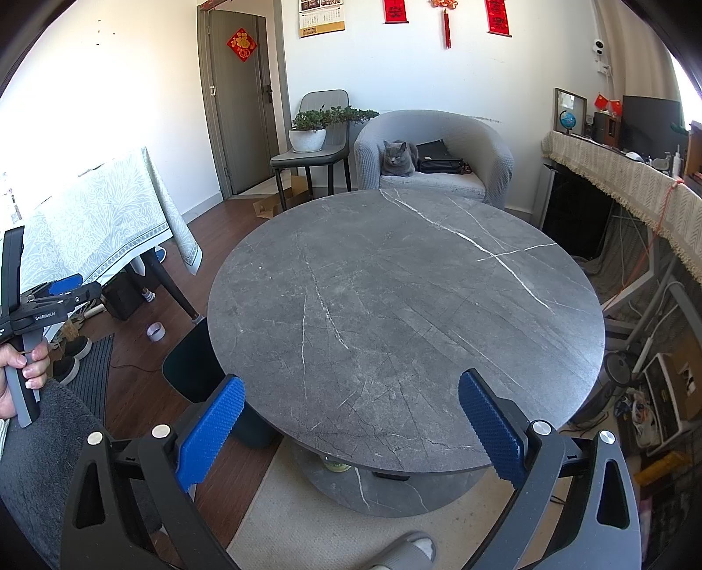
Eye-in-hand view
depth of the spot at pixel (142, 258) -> 67.4cm
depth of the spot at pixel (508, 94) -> 105.5cm
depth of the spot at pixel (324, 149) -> 143.1cm
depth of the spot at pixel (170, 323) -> 100.0cm
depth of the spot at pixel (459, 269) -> 28.2cm
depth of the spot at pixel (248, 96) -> 201.6cm
